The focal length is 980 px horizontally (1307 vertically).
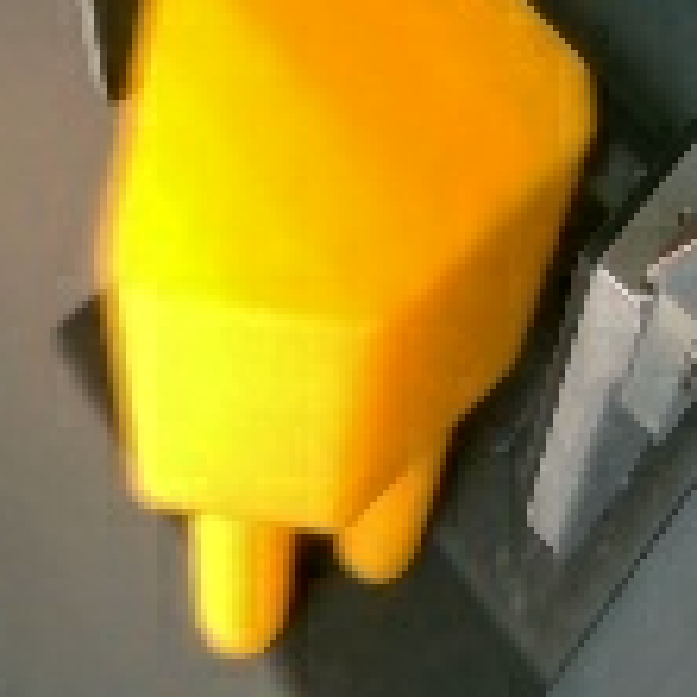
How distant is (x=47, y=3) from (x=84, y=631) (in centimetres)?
13.4

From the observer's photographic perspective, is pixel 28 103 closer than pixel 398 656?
No

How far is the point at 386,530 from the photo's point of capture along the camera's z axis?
7.67 inches

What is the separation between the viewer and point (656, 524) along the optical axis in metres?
0.191

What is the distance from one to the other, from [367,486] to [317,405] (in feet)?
0.061

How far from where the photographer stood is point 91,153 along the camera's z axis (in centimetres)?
26.7

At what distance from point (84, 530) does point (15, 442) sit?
3.2 centimetres

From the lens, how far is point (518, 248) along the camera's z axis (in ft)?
0.428

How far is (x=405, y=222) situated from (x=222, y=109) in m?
0.026

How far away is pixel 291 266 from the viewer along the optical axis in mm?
114

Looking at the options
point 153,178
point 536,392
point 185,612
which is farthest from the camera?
point 185,612

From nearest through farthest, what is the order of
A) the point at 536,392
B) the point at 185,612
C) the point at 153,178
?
the point at 153,178 → the point at 536,392 → the point at 185,612

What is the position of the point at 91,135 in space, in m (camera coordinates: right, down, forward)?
(-0.070, -0.044, 0.266)

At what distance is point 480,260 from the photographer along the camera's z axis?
12.3 cm

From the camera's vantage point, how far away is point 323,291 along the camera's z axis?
0.114m

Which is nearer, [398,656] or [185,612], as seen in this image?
[398,656]

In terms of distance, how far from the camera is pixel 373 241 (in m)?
0.117

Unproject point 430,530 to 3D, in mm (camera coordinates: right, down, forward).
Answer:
(18, 30, 214)

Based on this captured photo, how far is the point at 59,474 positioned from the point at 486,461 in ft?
0.436

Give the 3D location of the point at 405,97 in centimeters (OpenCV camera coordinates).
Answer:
(0.7, -2.4, 12.7)

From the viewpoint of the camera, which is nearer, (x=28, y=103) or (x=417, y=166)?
(x=417, y=166)

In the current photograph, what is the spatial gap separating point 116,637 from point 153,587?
0.76 inches

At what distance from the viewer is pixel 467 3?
136mm
